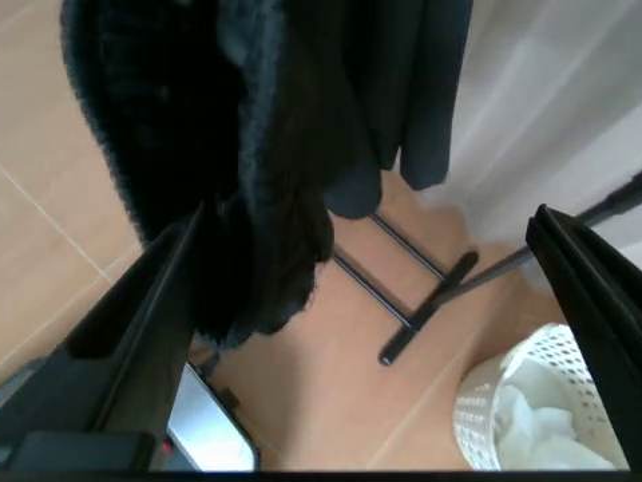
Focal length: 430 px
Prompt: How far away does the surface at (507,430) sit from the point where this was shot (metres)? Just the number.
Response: 1.04

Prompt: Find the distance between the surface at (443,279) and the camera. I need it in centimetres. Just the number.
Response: 122

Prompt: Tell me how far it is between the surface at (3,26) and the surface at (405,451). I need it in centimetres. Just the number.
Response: 171

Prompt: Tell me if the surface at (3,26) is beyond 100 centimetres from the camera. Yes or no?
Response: yes

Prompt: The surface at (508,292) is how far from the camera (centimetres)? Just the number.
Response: 123

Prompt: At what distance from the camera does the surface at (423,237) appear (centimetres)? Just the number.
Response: 126

